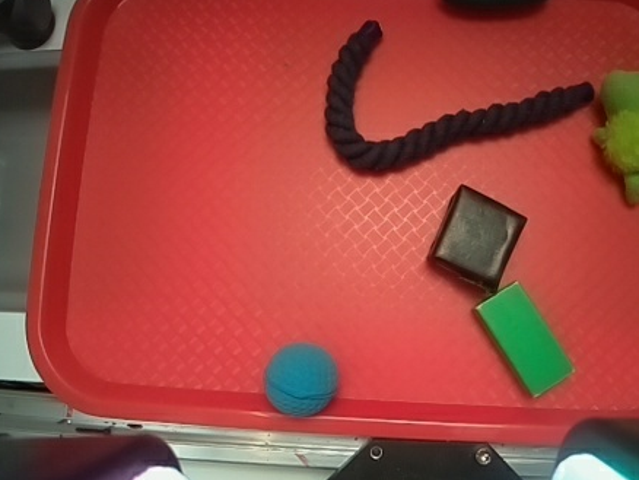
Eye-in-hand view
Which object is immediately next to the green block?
The black block
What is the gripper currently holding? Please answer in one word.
Nothing
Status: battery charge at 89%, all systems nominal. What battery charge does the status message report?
89%
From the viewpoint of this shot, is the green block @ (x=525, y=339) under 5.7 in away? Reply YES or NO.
NO
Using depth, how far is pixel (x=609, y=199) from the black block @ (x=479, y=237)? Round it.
About 4 in apart.
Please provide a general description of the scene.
A red tray with a textured surface holds several objects, including a dark twisted rope, a black block, a green block and a blue ball. A fuzzy green object is partly visible at the right edge, and a dark object is cut off at the top. Parts of the gripper appear along the bottom of the view.
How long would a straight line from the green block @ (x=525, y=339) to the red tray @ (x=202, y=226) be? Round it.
Looks like 8 in.
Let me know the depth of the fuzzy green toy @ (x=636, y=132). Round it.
Its depth is about 10 in.
